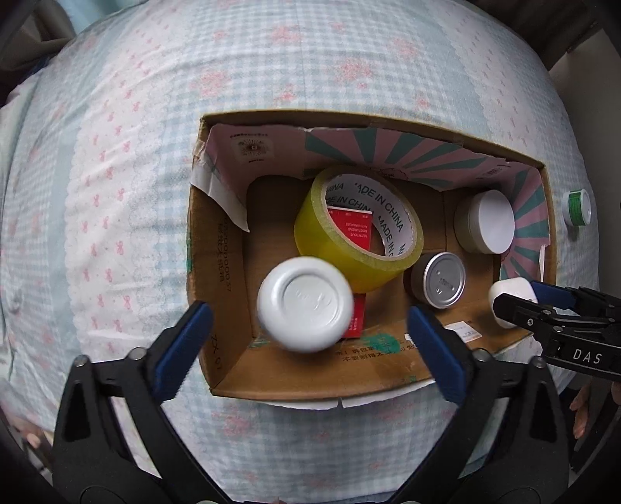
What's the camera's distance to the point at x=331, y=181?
0.171 meters

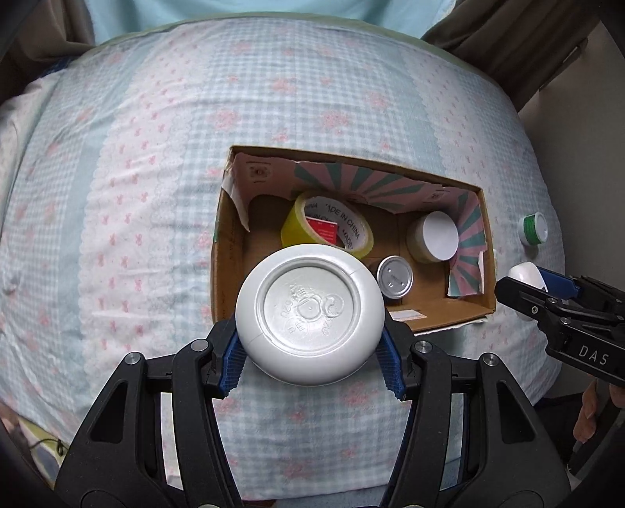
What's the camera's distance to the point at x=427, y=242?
0.288 meters

